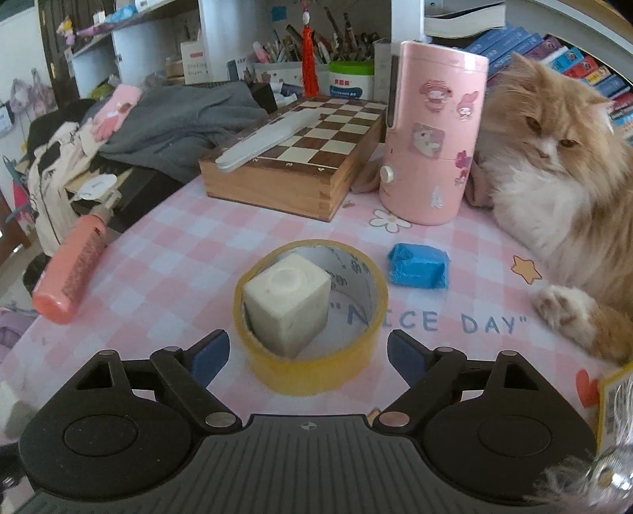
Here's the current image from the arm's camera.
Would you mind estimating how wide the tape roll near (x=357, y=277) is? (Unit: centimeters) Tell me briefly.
The tape roll near (x=357, y=277) is approximately 8.1 centimeters in width.

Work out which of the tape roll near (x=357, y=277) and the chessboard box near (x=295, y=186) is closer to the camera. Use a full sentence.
Of the two, the tape roll near (x=357, y=277) and the chessboard box near (x=295, y=186), the one nearest the camera is the tape roll.

